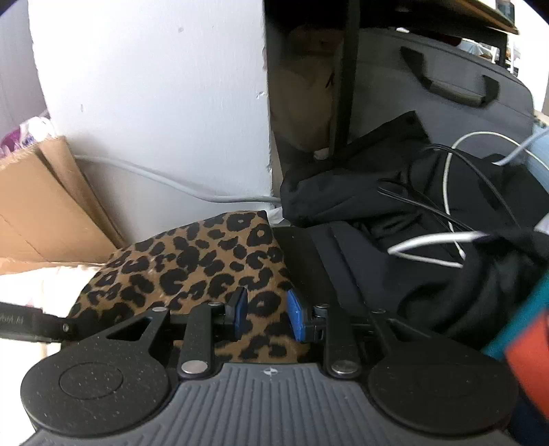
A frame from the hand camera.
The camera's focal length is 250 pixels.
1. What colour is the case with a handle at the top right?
The case is dark grey or black.
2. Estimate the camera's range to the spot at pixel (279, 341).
16.3 cm
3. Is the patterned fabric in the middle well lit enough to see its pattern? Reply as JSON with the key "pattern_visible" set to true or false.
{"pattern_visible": true}
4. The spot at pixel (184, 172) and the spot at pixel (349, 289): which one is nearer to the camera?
The spot at pixel (349, 289)
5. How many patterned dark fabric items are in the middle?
There is one patterned dark fabric item in the middle.
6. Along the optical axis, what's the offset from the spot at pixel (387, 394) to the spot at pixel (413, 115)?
28.0 cm
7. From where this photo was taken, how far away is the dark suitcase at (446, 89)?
29.1 cm
